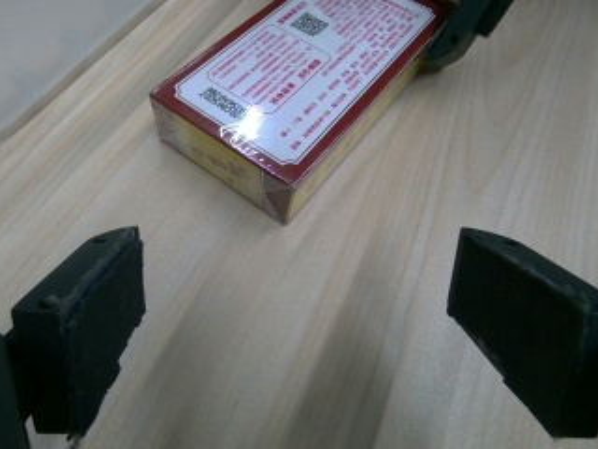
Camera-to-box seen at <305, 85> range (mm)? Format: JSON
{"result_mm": 141}

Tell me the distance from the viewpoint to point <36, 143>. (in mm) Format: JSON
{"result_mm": 141}

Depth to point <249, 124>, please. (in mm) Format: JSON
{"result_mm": 129}

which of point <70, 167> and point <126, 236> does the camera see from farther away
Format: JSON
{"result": "point <70, 167>"}

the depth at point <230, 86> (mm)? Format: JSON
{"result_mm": 136}

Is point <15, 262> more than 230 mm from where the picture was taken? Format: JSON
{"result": false}

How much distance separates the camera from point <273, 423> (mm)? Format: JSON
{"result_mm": 111}

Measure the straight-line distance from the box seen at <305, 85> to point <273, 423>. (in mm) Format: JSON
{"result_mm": 107}

